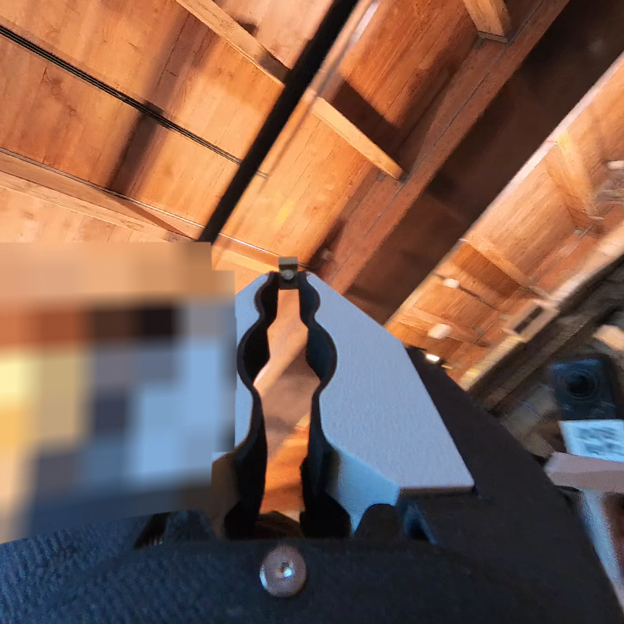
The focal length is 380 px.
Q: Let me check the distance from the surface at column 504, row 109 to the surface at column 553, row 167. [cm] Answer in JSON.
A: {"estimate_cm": 229.1}
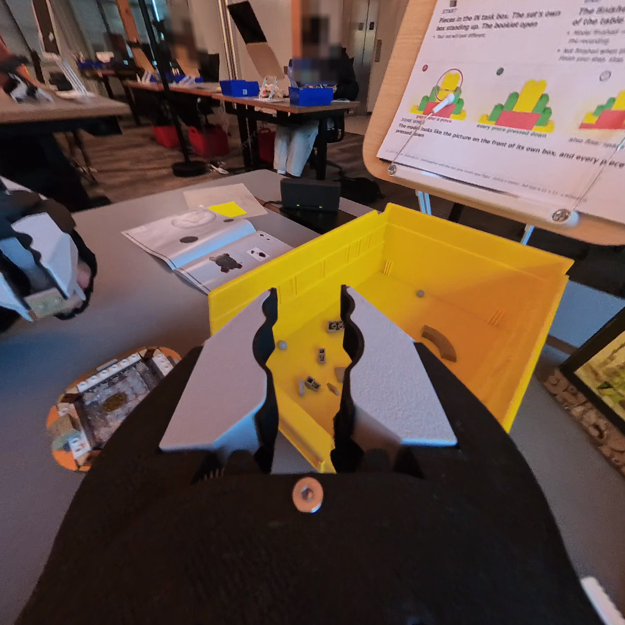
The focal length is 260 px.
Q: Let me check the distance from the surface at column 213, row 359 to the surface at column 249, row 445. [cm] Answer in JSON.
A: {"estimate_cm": 3.1}
